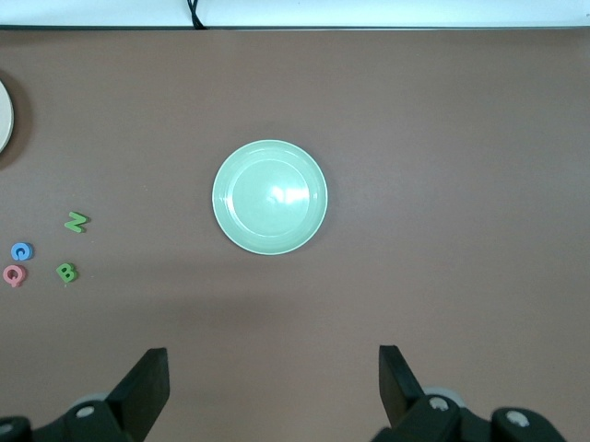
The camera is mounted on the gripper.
For this image, determine the depth of pixel [403, 40].
A: 31.8 centimeters
B: 64.3 centimeters
Answer: B
Tell me the distance from the viewpoint to pixel [54, 133].
A: 63.0 centimeters
B: 18.7 centimeters
C: 34.3 centimeters
D: 115.6 centimeters
Answer: A
Compute the norm of the vector from pixel [258, 203] to pixel [54, 133].
A: 38.4 centimeters
B: 19.6 centimeters
Answer: A
From the camera, how far is pixel [406, 88]?
A: 64.4 centimeters
B: 250.2 centimeters
C: 126.9 centimeters
D: 493.2 centimeters
Answer: A
How much distance separates the camera from pixel [258, 203]?
A: 39.9 centimeters
B: 63.5 centimeters
Answer: B
What's the 3D distance pixel [244, 30] to pixel [85, 357]?
A: 260.3 centimeters
B: 130.4 centimeters
C: 65.4 centimeters
D: 519.3 centimeters
Answer: C
